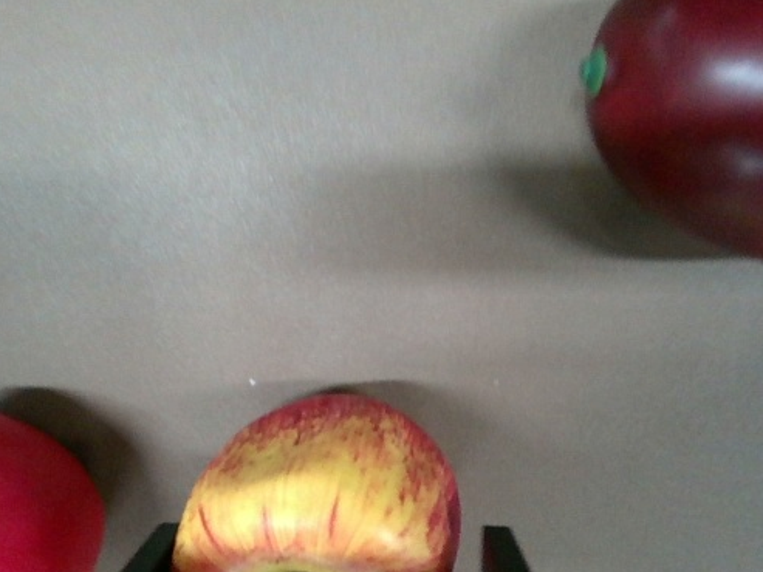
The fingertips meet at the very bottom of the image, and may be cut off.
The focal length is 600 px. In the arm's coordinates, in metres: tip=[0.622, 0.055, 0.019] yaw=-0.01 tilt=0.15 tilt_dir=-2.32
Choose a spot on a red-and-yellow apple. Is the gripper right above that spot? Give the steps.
Red-and-yellow apple: at (318, 571)
Spot straight below the gripper: (334, 567)
Error right in the image ≈ 0.003 m
Error up in the image ≈ 0.022 m
Image right, in the arm's axes = (cos(yaw), sin(yaw)) = (cos(-0.01), sin(-0.01)) = (1.000, -0.010)
Image up, in the arm's axes = (-sin(yaw), cos(yaw)) = (0.010, 1.000)
Move = error right × image right + error up × image up = 0.003 × (1.000, -0.010) + 0.022 × (0.010, 1.000) = (0.003, 0.022) m
Target = tip + move = (0.622, 0.055) + (0.003, 0.022) = (0.625, 0.077) m
Length of the move = √(0.003² + 0.022²) = 0.022 m
Lined up (within 0.02 m)? 0.022 ≥ 0.02, so no
